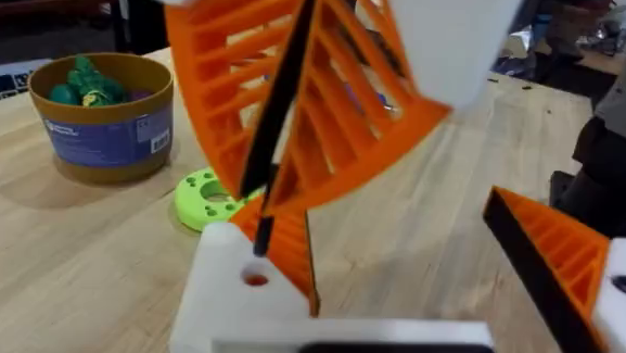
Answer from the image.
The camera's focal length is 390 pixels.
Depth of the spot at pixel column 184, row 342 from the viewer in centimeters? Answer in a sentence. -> I'd say 10.6 cm.
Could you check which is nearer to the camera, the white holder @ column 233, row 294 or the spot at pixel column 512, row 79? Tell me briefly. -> the white holder @ column 233, row 294
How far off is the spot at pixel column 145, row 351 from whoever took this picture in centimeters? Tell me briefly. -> Roughly 28.3 cm from the viewpoint.
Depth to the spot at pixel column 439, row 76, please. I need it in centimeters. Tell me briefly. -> 9.8 cm, roughly.
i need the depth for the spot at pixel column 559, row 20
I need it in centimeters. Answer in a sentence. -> I'd estimate 147.4 cm.
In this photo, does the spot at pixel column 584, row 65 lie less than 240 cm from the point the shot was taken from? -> Yep.
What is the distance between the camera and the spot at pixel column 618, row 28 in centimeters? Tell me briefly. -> Looks like 148.5 cm.
